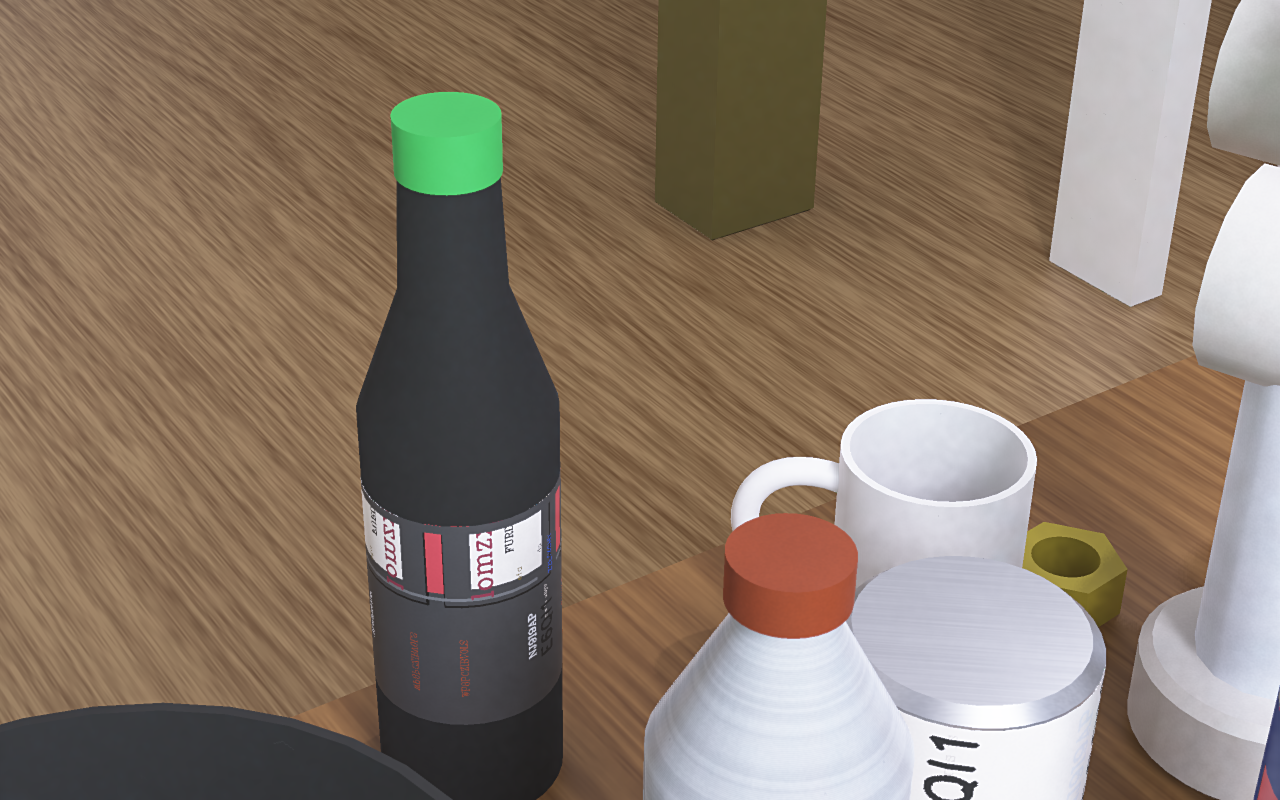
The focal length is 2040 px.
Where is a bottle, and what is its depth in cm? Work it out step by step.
Location: (461, 479)
Opposite edges: (359, 447), (559, 444)
Apparent span = sqrt((559 - 359)^2 + (447 - 444)^2) = 200 px
Physical span ≈ 5.8 cm
Distance from the camera = focal length * physical span / apparent span = 2040 * 5.8 / 200 = 59.2 cm
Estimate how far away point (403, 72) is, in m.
2.688
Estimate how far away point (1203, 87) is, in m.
2.679
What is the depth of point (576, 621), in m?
0.738
